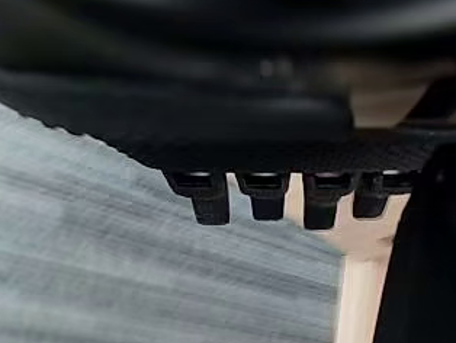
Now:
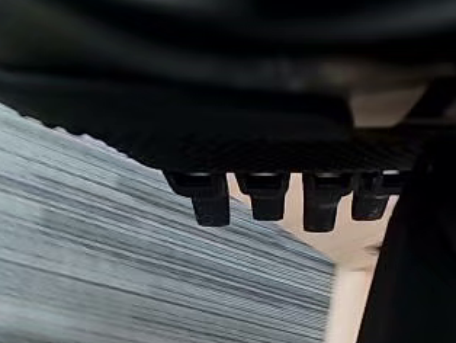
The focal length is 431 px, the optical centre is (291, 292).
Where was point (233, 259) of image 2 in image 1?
[246, 254]
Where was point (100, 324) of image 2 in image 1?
[126, 321]
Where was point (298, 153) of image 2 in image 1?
on the gripper
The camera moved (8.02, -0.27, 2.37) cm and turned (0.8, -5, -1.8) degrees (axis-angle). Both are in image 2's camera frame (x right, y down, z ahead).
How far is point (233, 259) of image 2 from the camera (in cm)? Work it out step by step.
Same point in image 1: (246, 254)
Lens distortion: small
With the camera's turn undone = (246, 254) rotated by (-0.8, 5, 1.8) degrees = (285, 259)
Disparity in x = 285 - 233 = 52 px
Pixels from centre = 285 - 291 = -6 px
Depth = (focal length * move right - pixels from centre * move ahead) / disparity = (431 * 8.02 - (-6) * 2.37) / 52 = (3456.62 - (-14.22)) / 52 = 3470.84 / 52 = 66.7 cm
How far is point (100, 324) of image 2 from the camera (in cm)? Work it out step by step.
Same point in image 1: (126, 321)
Lens distortion: small
With the camera's turn undone = (126, 321) rotated by (-0.8, 5, 1.8) degrees = (167, 322)
Disparity in x = 167 - 100 = 67 px
Pixels from centre = 167 - 291 = -124 px
Depth = (focal length * move right - pixels from centre * move ahead) / disparity = (431 * 8.02 - (-124) * 2.37) / 67 = (3456.62 - (-293.88)) / 67 = 3750.5 / 67 = 56.0 cm
